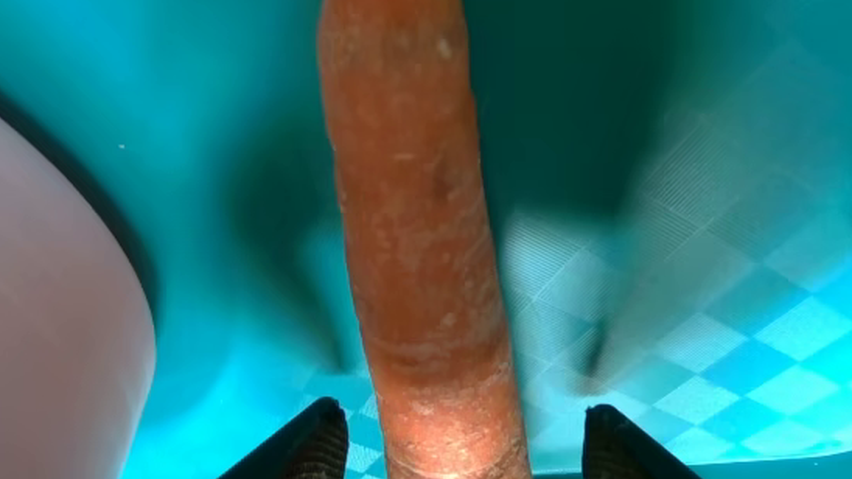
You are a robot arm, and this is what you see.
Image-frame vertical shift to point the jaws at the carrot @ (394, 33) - up
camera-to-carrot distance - 5 centimeters
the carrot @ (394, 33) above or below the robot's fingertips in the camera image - above
